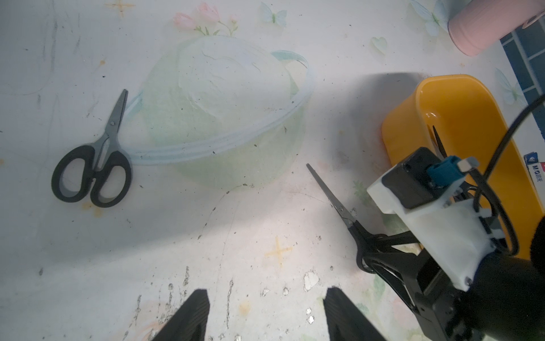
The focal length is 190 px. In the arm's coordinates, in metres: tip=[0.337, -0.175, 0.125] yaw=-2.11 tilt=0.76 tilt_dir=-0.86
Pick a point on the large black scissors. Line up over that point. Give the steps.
Large black scissors: at (88, 152)
Going straight down, the gripper lands at: (236, 259)
Gap right in the picture ≈ -0.144 m
Gap up in the picture ≈ 0.096 m
Picture right, in the arm's axes = (cos(yaw), sin(yaw)) = (cos(-2.11), sin(-2.11)) = (-0.513, -0.858)
Picture up, in the arm's axes = (-sin(yaw), cos(yaw)) = (0.858, -0.513)
Move = gap right × picture right + gap up × picture up = -0.144 × (-0.513, -0.858) + 0.096 × (0.858, -0.513) = (0.156, 0.074) m
Goal = tip + move = (0.337, -0.175) + (0.156, 0.074) = (0.493, -0.101) m
Distance to move = √(0.156² + 0.074²) = 0.173 m
Lined up already (within 0.02 m)? 0.173 ≥ 0.02, so no
